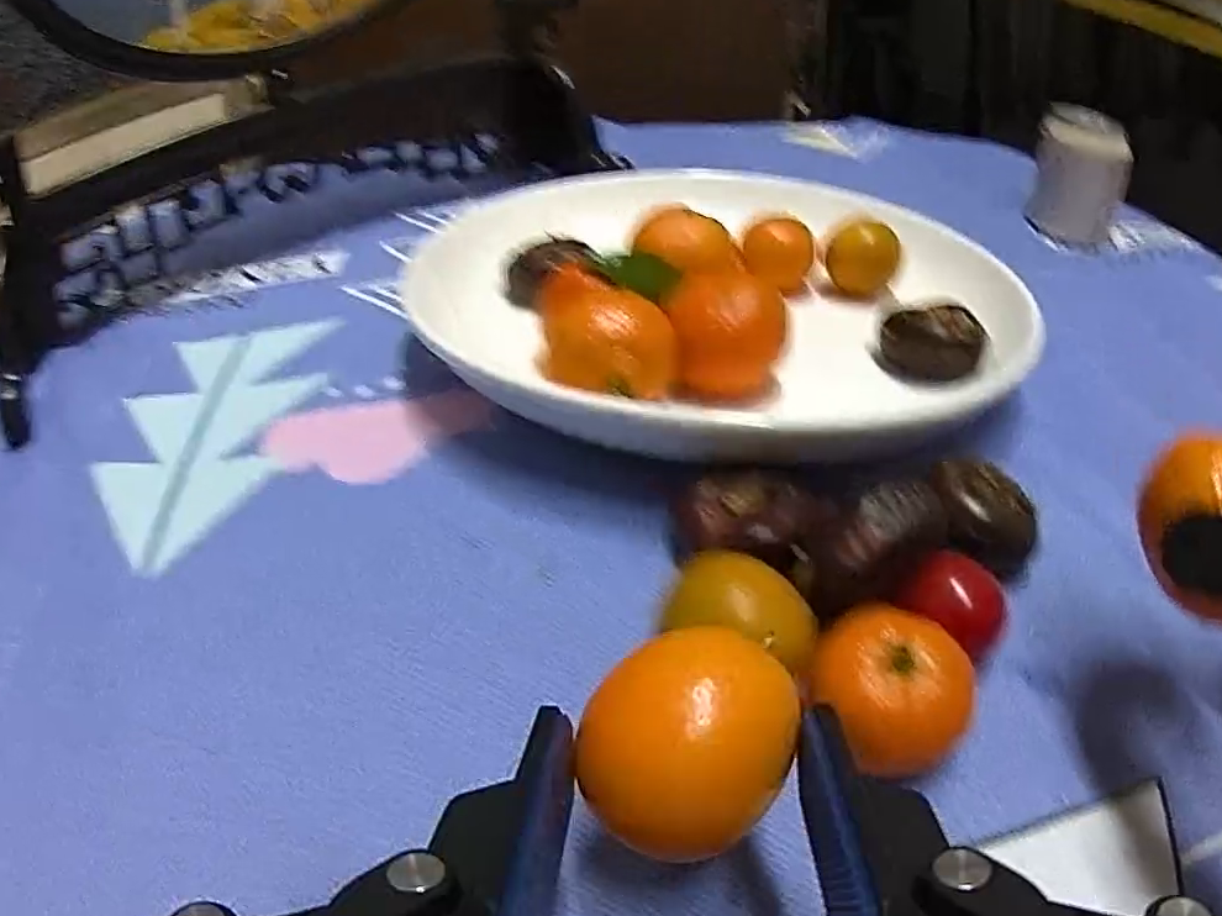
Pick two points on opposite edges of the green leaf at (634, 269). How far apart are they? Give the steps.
Physical size ≈ 2.7 cm
Endpoints: (602, 256), (674, 287)
Apparent size = √((674 - 602)² + (287 - 256)²) = 78 px
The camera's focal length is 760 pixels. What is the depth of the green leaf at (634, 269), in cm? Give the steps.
Depth = focal length × physical size / apparent size = 760 × 2.7 / 78 = 26.3 cm
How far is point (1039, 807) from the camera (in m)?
0.16
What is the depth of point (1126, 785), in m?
0.16
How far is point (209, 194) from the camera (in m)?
0.32
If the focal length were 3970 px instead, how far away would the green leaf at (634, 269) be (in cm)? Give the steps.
Depth = focal length × physical size / apparent size = 3970 × 2.7 / 78 = 137.4 cm
